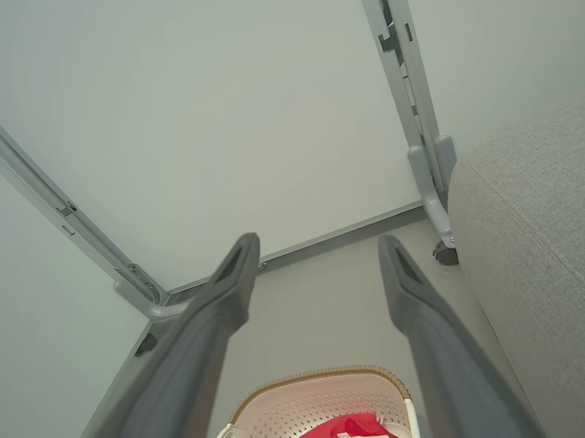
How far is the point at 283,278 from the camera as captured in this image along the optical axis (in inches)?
37.71

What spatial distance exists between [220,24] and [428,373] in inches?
29.27

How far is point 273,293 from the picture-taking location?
921 millimetres

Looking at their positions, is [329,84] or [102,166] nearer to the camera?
[329,84]

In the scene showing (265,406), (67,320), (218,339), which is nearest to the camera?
(218,339)

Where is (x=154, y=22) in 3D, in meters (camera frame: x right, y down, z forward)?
(-0.295, -0.420, 0.638)

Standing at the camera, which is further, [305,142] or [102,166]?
[102,166]

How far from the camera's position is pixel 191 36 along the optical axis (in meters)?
0.65

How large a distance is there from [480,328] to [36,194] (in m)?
1.09

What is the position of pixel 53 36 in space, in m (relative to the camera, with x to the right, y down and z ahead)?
(-0.537, -0.410, 0.667)

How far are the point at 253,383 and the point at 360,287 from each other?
343mm

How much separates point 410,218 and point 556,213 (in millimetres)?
620

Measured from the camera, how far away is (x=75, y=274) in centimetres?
82.2

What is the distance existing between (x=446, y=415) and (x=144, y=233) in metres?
1.03

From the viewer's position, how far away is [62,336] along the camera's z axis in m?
0.75

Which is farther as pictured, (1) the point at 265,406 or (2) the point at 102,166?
(2) the point at 102,166

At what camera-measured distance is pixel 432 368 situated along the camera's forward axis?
0.07 m

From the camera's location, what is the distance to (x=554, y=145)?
1.040ft

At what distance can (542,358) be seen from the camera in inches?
10.10

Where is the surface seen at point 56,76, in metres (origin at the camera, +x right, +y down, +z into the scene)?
(-0.561, -0.341, 0.715)

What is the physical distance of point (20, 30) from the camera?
0.66 m

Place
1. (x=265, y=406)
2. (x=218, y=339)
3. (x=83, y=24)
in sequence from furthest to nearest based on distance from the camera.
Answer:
(x=83, y=24) → (x=265, y=406) → (x=218, y=339)

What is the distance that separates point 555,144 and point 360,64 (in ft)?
1.45
